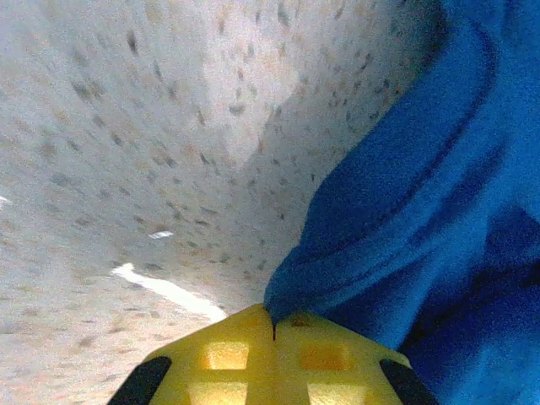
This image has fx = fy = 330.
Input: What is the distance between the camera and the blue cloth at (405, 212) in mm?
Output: 112
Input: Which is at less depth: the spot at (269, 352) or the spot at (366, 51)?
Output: spot at (269, 352)
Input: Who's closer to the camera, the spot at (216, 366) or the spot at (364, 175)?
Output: spot at (216, 366)
